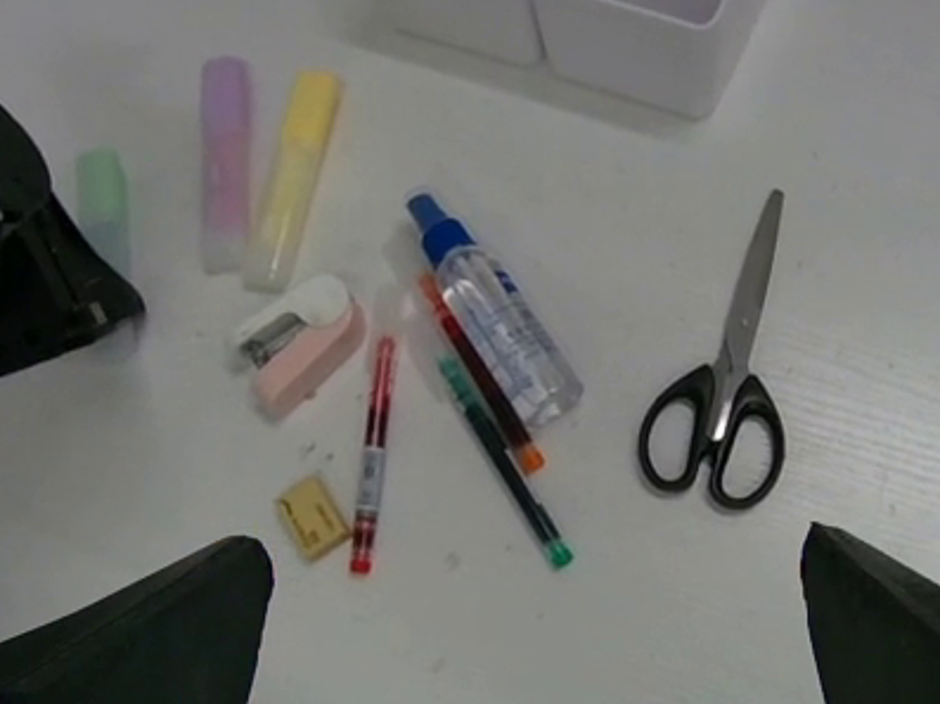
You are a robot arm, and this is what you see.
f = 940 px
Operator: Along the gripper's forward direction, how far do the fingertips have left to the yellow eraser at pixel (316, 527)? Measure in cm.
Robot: ~15.8 centimetres
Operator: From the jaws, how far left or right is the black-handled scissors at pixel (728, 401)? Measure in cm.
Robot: right: 7.9 centimetres
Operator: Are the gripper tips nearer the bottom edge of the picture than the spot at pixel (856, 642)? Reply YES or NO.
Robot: NO
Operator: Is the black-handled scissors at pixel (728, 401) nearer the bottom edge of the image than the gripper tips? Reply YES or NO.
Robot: NO
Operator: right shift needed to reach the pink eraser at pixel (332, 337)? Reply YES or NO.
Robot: NO
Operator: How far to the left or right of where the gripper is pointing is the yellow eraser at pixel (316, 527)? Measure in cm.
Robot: left: 10.6 centimetres
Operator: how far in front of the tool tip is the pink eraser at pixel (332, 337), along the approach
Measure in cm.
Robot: ~23.2 centimetres
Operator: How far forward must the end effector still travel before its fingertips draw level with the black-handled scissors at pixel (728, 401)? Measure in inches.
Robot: ~7.9 inches
